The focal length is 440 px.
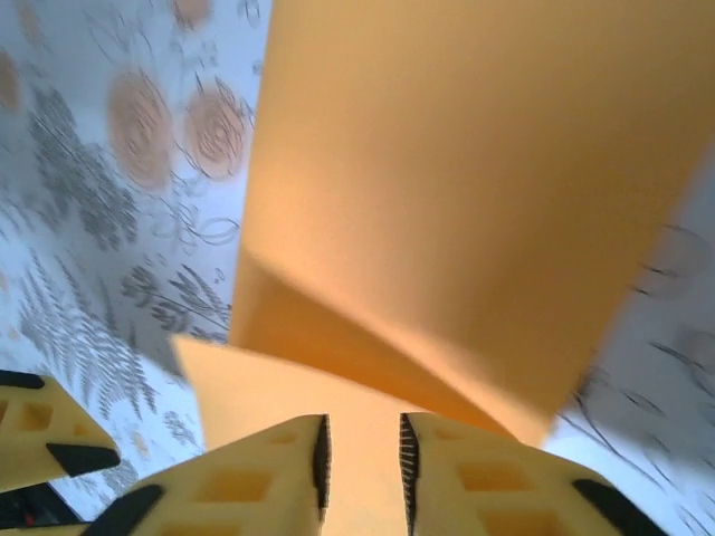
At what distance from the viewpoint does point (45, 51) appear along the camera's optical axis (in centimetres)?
17.4

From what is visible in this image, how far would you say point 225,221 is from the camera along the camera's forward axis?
5.60 inches

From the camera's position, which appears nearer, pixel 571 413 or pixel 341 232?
pixel 571 413

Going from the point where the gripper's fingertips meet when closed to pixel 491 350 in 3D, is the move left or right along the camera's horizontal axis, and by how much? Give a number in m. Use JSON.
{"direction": "right", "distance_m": 0.029}

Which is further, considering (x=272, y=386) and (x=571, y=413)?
(x=272, y=386)

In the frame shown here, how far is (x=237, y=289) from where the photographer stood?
148 millimetres

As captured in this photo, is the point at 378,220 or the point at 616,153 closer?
the point at 616,153

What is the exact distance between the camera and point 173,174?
0.150 m

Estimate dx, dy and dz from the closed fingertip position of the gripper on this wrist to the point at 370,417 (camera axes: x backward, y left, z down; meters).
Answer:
(-0.037, -0.002, 0.009)

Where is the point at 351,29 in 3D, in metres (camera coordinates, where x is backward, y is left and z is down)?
(-0.099, 0.002, -0.054)

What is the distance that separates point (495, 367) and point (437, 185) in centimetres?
4.5

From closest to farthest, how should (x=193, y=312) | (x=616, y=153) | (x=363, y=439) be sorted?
(x=616, y=153) < (x=363, y=439) < (x=193, y=312)

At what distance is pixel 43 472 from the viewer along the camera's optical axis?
0.159 m

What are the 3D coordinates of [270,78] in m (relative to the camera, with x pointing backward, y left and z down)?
(-0.115, 0.024, -0.050)

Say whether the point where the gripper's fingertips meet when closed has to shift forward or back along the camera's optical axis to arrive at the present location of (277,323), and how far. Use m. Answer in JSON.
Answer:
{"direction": "forward", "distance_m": 0.048}

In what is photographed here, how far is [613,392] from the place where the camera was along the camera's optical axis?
0.089m

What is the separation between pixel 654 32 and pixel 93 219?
20.7 cm

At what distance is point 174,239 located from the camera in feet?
0.529

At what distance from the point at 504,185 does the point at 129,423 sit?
9.29 inches

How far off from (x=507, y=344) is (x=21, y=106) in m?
0.234

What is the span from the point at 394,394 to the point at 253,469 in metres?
0.058

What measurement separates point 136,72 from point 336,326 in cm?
10.9

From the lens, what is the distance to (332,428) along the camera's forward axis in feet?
0.462

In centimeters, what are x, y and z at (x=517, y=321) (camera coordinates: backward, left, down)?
(-9.7, -3.5, 1.2)

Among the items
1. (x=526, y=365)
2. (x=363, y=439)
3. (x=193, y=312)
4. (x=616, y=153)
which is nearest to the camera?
(x=616, y=153)

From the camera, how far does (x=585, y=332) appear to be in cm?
8.9

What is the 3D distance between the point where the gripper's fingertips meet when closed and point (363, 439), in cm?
4.5
